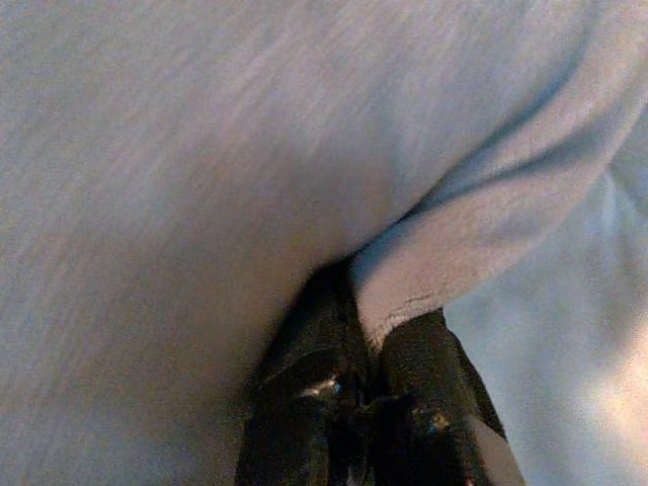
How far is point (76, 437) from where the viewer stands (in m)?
0.06

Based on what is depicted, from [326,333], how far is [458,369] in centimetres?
2.1

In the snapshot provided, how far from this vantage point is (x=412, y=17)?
0.198ft

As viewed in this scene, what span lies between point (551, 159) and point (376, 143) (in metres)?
0.04

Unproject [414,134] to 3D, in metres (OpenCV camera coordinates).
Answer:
(0.014, -0.017, 0.064)

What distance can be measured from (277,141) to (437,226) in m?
0.03

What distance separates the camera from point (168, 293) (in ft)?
0.19

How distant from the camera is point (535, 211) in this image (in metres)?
0.07

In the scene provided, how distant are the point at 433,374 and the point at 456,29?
52 millimetres

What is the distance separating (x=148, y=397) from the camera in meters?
0.06

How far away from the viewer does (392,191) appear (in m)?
0.07

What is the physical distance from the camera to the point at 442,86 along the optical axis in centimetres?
6.3

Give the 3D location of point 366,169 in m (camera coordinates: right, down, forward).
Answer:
(0.006, -0.011, 0.064)

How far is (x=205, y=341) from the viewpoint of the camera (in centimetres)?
6.2

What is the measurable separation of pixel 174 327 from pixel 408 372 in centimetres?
3.5

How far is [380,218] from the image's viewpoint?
71 millimetres

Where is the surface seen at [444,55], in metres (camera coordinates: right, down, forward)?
(0.018, -0.028, 0.062)
